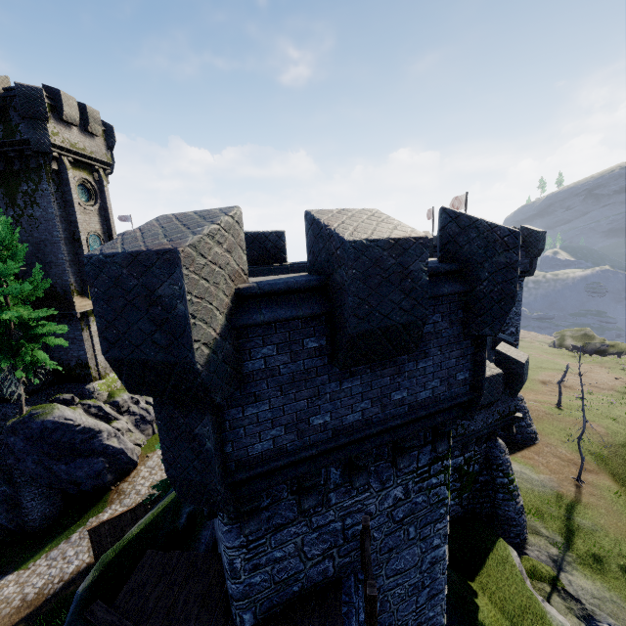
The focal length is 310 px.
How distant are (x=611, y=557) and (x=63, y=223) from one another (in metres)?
37.7

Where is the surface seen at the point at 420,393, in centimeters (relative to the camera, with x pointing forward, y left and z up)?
(549, -188, -142)

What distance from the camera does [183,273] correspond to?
10.1 ft

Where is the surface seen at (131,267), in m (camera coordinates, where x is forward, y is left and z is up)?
(3.25, 1.88, 0.47)

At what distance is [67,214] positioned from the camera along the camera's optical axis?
2252 cm

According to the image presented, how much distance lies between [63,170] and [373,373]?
2729 centimetres

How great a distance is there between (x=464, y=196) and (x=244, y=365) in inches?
1323

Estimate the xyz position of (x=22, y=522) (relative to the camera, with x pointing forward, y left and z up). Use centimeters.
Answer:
(2086, 1939, -1398)

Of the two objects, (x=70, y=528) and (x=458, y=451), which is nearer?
(x=458, y=451)

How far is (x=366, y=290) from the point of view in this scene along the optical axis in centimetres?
405

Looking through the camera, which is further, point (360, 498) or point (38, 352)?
point (38, 352)

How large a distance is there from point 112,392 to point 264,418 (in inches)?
998

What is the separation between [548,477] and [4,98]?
41802mm

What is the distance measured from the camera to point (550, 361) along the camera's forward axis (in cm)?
5203

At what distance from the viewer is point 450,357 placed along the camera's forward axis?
18.6ft

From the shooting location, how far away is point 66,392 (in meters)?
23.8

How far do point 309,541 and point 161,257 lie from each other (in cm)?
544

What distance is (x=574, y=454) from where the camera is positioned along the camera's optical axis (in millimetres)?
22062

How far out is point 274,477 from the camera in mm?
4625

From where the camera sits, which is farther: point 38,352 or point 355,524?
point 38,352

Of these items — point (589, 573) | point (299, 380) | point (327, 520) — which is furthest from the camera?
point (589, 573)

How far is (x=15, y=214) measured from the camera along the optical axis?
2173 centimetres

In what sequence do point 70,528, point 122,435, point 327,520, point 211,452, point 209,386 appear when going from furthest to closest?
1. point 122,435
2. point 70,528
3. point 327,520
4. point 211,452
5. point 209,386
